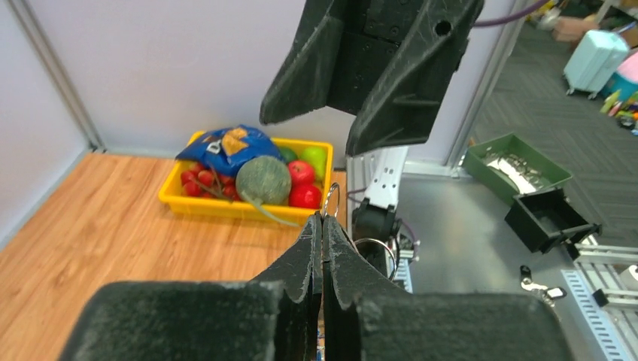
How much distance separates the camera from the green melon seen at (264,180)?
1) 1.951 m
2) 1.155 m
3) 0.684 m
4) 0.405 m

3

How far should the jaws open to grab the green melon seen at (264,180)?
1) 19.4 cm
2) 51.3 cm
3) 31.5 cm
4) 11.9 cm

4

